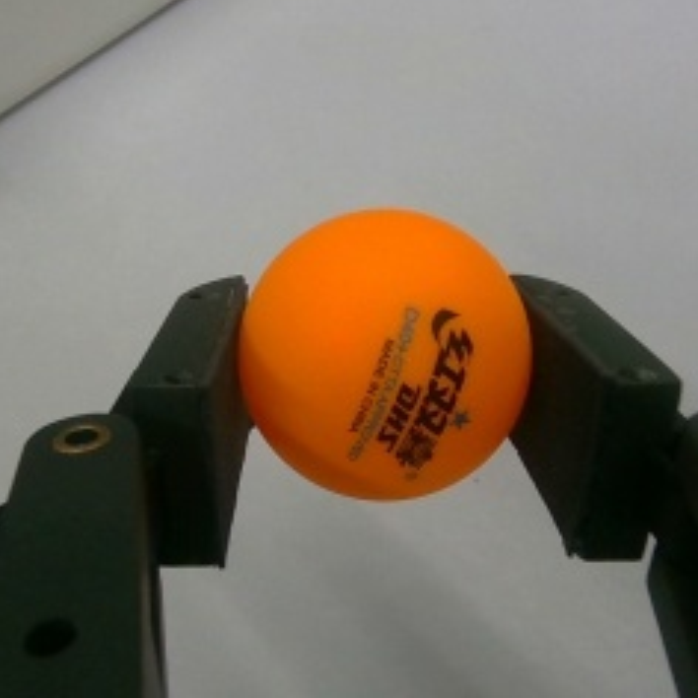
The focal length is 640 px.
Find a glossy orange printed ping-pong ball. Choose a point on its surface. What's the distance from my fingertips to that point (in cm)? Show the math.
Where the fingertips would meet: pixel (380, 392), depth: about 11.2 cm
Glossy orange printed ping-pong ball: pixel (385, 341), depth: about 8.2 cm
Ahead = object depth - fingertip depth = 8.2 - 11.2 = -3.0 cm
Right of the fingertips: about -0.2 cm
Down from the fingertips: about -0.9 cm
Distance = sqrt(ahead^2 + right^2 + down^2) = sqrt((-3.0)^2 + (-0.2)^2 + (-0.9)^2) = 3.1 cm
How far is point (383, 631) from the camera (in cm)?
15.0
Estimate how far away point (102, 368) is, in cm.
22.1
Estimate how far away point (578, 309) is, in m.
0.093
